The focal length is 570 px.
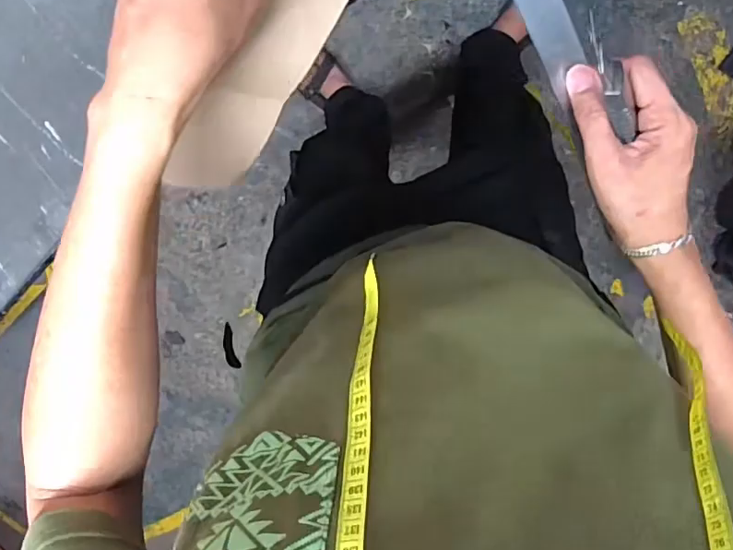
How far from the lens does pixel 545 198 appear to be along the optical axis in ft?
1.883

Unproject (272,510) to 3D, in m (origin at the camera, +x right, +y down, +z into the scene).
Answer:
(-0.039, 0.095, 0.216)

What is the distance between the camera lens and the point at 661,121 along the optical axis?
11.37 inches

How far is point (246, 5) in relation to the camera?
257 millimetres

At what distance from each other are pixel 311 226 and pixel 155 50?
34.9 centimetres

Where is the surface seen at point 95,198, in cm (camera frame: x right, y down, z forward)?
(-12.8, -3.8, 24.5)

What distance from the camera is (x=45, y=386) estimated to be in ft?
0.862

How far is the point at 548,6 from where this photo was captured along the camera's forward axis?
0.280 metres

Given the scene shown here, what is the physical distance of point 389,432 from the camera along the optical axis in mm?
256

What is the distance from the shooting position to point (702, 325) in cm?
32.1

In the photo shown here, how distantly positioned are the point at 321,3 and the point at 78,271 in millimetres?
219

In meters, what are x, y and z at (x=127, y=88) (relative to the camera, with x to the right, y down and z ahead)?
(-0.109, -0.086, 0.233)

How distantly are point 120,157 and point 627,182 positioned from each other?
27.2 cm

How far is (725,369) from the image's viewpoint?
0.321m

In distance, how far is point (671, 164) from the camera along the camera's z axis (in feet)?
0.971
